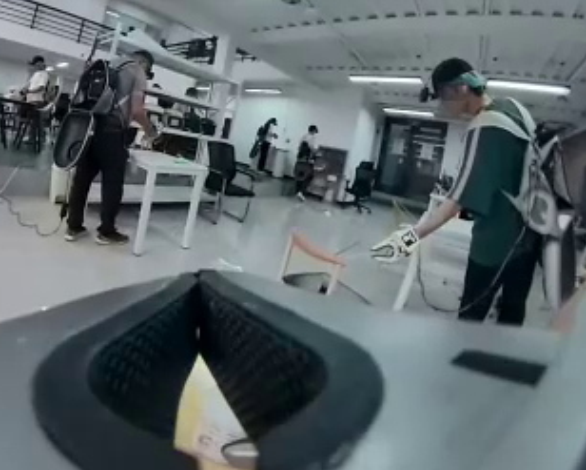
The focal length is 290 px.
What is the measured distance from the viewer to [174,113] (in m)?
2.911

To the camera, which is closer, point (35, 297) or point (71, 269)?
point (35, 297)

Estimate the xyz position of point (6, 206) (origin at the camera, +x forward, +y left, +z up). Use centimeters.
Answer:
(180.1, 253.3, 4.7)

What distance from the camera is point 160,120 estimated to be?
2809 millimetres

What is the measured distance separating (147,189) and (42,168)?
1.659 metres

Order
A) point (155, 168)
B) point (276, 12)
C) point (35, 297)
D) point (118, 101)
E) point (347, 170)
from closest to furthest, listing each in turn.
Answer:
point (35, 297) < point (118, 101) < point (155, 168) < point (276, 12) < point (347, 170)

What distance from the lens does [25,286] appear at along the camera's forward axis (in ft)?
4.084

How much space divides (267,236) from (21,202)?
2.683 metres

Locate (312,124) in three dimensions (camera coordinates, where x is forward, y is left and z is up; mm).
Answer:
(5012, -429, 1912)

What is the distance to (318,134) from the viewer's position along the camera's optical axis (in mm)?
5069

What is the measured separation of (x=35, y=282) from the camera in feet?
4.284

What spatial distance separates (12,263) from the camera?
1.312 metres

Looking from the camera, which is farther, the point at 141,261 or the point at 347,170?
the point at 347,170

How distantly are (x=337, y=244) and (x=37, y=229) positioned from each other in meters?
3.274

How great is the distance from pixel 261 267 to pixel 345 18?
3182mm

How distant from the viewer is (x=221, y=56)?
3.637 meters

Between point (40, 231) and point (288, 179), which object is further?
point (288, 179)

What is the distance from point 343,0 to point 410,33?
98.7cm

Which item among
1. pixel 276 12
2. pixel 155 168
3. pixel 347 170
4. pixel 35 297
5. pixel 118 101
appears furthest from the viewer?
pixel 347 170

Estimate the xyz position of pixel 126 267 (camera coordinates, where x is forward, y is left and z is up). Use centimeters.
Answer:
(188.1, 114.4, -29.6)

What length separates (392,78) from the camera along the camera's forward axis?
4377mm

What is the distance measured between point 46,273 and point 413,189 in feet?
18.917

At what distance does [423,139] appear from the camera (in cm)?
527.5
